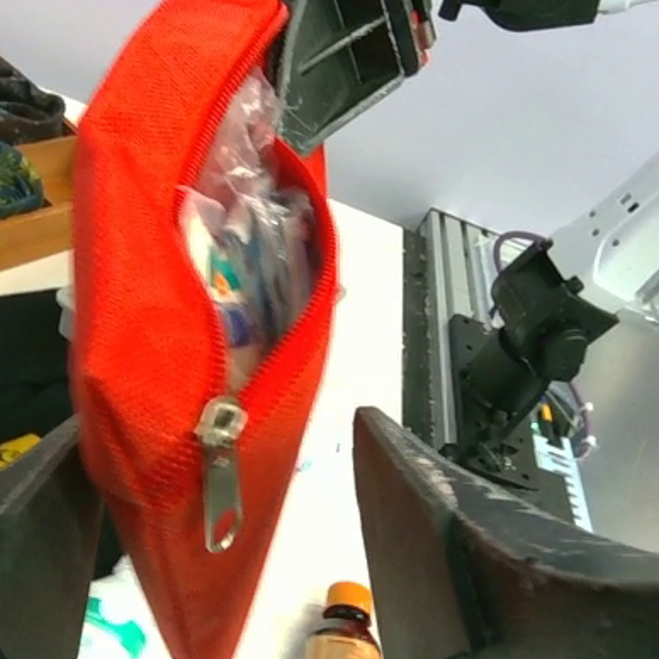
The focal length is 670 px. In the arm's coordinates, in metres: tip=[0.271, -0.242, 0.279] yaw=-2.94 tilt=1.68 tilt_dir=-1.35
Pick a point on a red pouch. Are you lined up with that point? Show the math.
Red pouch: at (150, 355)
Going straight down, the gripper lands at: (227, 418)
Offset right in the image ≈ -0.022 m
Offset up in the image ≈ -0.019 m, after correcting for the viewing angle (in raw pixels, the point is above the landing spot)
Image right, in the arm's axes = (cos(yaw), sin(yaw)) = (cos(-2.94), sin(-2.94)) = (-0.980, -0.200)
Image up, in the arm's axes = (-sin(yaw), cos(yaw)) = (0.200, -0.980)
Move = offset right · image right + offset up · image up = -0.022 · (-0.980, -0.200) + (-0.019) · (0.200, -0.980) = (0.018, 0.023) m
Target = tip + move = (0.271, -0.242) + (0.018, 0.023) = (0.289, -0.219) m
Length of the move = √(0.018² + 0.023²) = 0.029 m
Lined up (within 0.02 m)? 0.029 ≥ 0.02, so no
